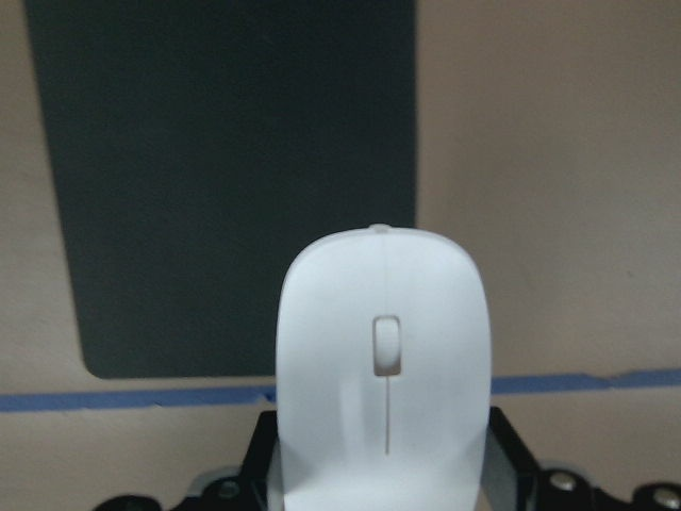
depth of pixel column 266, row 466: 122 millimeters.
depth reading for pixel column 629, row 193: 230 millimeters.
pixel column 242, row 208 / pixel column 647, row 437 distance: 242 millimeters.
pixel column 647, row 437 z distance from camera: 261 millimeters.
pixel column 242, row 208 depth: 223 millimeters.
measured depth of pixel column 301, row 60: 208 millimeters.
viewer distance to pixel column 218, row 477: 113 millimeters.
